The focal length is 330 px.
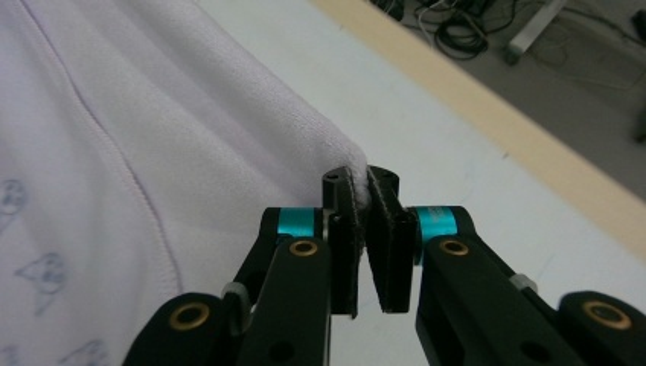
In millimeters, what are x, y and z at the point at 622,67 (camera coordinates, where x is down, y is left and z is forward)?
(-480, -1256, 1380)

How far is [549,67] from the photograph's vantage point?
133.5cm

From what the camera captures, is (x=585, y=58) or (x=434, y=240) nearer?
(x=434, y=240)

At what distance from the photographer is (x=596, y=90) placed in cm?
129.6

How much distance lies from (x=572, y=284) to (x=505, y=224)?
0.188 feet

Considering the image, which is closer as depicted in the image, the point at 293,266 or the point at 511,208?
the point at 293,266

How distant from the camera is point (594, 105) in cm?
125.3

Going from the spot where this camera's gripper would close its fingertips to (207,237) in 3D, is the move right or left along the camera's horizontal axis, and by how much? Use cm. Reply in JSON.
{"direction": "left", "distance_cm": 7.7}

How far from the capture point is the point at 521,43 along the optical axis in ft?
4.257

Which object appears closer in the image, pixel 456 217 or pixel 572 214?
pixel 456 217

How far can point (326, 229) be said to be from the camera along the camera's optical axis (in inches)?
3.28

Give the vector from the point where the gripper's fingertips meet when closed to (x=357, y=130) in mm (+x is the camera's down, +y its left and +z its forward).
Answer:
(-50, -20, 162)

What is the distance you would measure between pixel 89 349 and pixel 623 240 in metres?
0.378

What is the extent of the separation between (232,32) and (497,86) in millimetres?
1226

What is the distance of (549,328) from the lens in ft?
0.163

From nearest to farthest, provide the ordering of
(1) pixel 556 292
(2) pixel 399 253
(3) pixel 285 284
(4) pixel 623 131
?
(3) pixel 285 284 < (2) pixel 399 253 < (1) pixel 556 292 < (4) pixel 623 131

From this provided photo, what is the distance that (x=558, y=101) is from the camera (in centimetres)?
124.7

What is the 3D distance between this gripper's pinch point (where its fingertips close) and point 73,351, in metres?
0.177

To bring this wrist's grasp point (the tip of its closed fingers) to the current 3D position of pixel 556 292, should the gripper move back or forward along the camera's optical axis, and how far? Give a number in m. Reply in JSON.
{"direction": "forward", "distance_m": 0.114}

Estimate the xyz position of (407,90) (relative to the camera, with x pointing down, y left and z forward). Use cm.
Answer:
(-8.4, -7.8, 30.4)

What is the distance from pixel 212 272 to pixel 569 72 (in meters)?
1.639

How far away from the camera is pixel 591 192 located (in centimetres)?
29.0

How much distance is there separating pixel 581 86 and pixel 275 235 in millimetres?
1647

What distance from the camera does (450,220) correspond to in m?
0.083

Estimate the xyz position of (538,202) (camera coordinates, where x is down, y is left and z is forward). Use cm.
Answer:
(1.5, -17.1, 26.0)

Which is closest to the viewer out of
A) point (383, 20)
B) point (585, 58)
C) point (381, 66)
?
point (381, 66)

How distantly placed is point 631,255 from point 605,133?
1.254m
